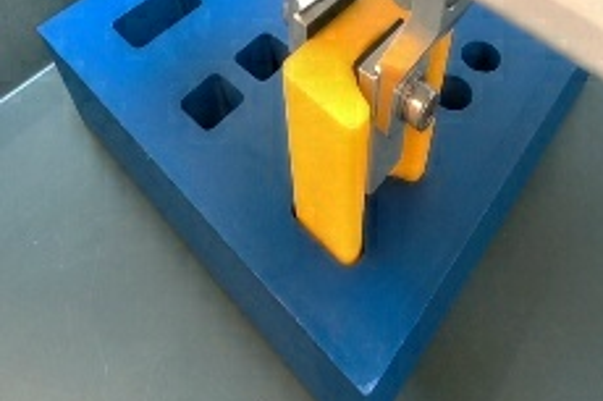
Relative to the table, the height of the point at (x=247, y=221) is 50 millimetres.
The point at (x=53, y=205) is 0 millimetres above the table.
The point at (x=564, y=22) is 134 millimetres above the table.
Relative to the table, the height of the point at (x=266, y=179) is 50 millimetres.
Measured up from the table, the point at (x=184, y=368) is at 0 millimetres.
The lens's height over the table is 171 millimetres.
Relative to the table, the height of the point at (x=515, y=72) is 50 millimetres.
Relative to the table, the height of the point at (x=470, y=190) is 49 millimetres.
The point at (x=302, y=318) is 49 millimetres above the table.
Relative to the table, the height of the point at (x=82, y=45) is 51 millimetres.
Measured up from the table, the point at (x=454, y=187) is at 50 millimetres.
